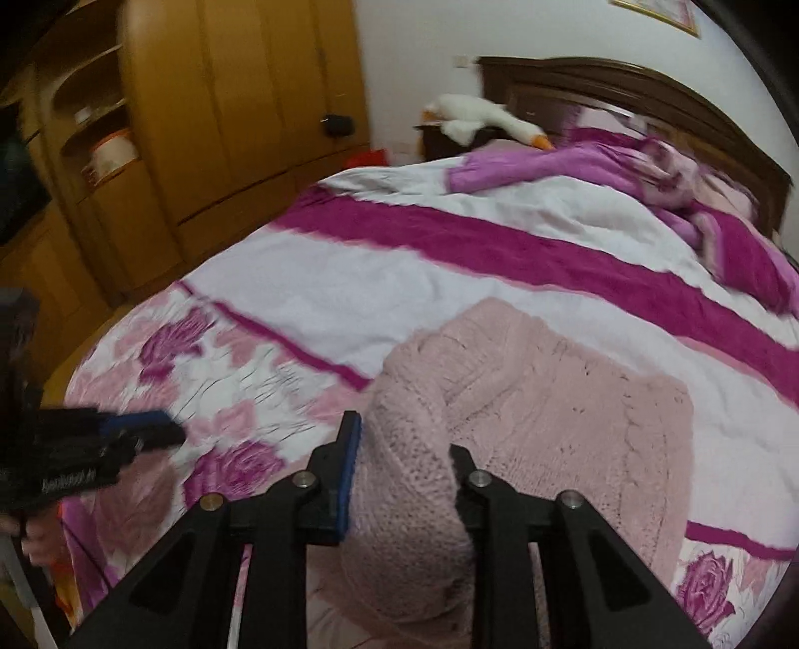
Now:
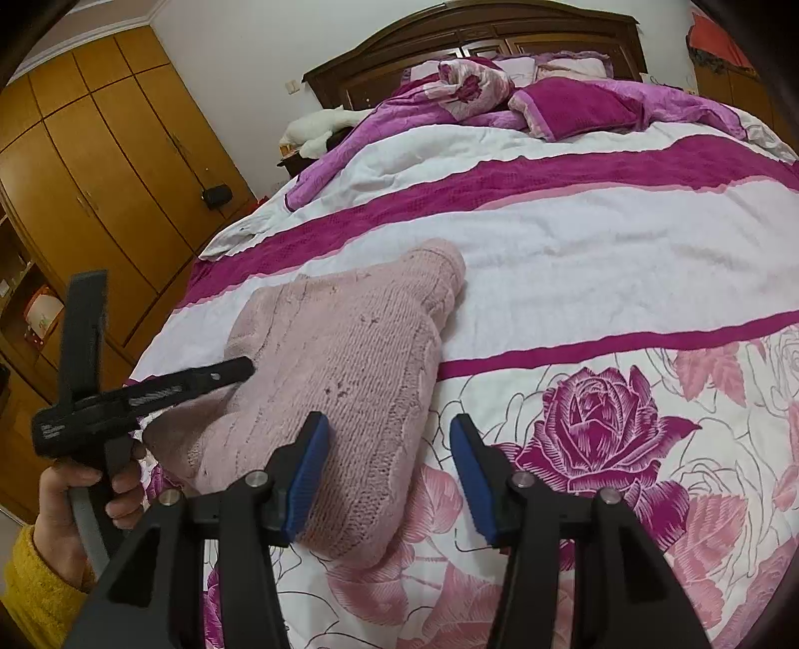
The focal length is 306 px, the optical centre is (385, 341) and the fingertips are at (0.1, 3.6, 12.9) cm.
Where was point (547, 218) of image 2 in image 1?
[725, 388]
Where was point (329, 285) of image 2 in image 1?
[582, 359]
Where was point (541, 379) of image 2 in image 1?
[693, 552]
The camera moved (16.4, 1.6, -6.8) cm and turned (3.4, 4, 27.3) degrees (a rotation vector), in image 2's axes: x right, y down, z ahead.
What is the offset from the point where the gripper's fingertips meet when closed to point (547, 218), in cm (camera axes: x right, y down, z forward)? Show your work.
Same point in image 1: (725, 388)
Lens distortion: too large to triangulate
Depth ≈ 24.8 cm
Right of the camera ≈ 15.5 cm
Down from the camera ≈ -11.8 cm
From the fingertips = (right, down, depth) - fingertips = (15.5, -11.8, 24.8) - (0.1, 3.6, 12.9) = (15.4, -15.4, 11.9) cm
Is that point where the fingertips would close? no
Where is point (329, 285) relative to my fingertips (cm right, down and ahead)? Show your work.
Same point in image 1: (582, 359)
Lens distortion: too large to triangulate
Depth ≈ 24.1 cm
Right of the camera = (x - centre x) * depth / focal length = (329 - 385) * 24.1 / 306 = -4.4 cm
Down from the camera = (y - centre y) * depth / focal length = (285 - 341) * 24.1 / 306 = -4.4 cm
From the fingertips = (right, down, depth) - fingertips = (-4.4, -4.4, 24.1) - (0.1, 3.6, 12.9) = (-4.5, -8.0, 11.2) cm
Is that point where the fingertips would close? no
